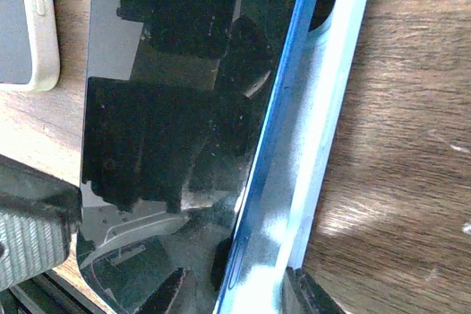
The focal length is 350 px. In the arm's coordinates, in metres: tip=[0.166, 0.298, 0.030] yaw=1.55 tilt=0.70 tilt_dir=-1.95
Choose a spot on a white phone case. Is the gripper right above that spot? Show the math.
White phone case: pixel (45, 53)
Spot straight below the gripper: (258, 275)
Error right in the picture: about -0.112 m
Error up in the picture: about 0.070 m
Picture right, in the arm's axes = (cos(yaw), sin(yaw)) = (cos(1.55), sin(1.55)) = (0.021, 1.000)
Picture up, in the arm's axes = (-sin(yaw), cos(yaw)) = (-1.000, 0.021)
Move = error right * picture right + error up * picture up = -0.112 * (0.021, 1.000) + 0.070 * (-1.000, 0.021) = (-0.072, -0.111) m
Goal = tip + move = (0.166, 0.298) + (-0.072, -0.111) = (0.094, 0.187) m
Length of the move = sqrt((-0.072)^2 + (-0.111)^2) = 0.132 m
Lined up (within 0.02 m)? 0.132 >= 0.02, so no
